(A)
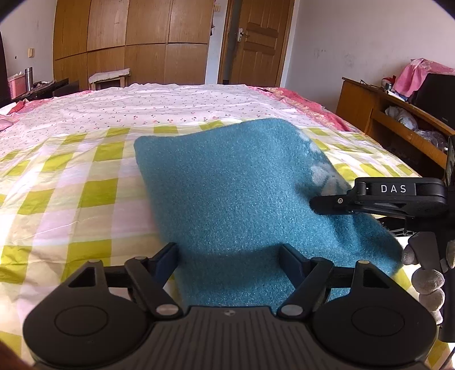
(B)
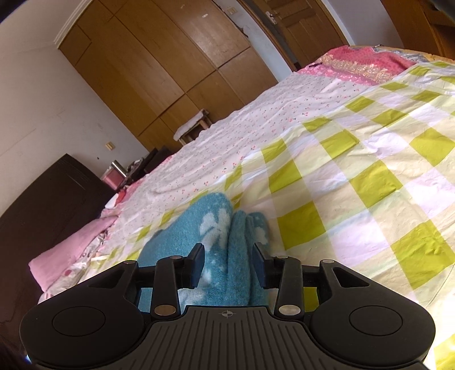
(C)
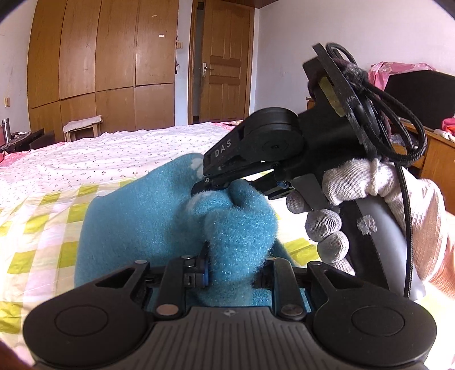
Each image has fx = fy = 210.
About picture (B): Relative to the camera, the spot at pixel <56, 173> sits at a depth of forty-nine inches.
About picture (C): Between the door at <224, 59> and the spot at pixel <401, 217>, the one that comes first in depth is the spot at pixel <401, 217>.
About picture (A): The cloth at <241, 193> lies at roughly seven inches from the camera.
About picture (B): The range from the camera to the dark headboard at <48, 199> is forty-three inches.
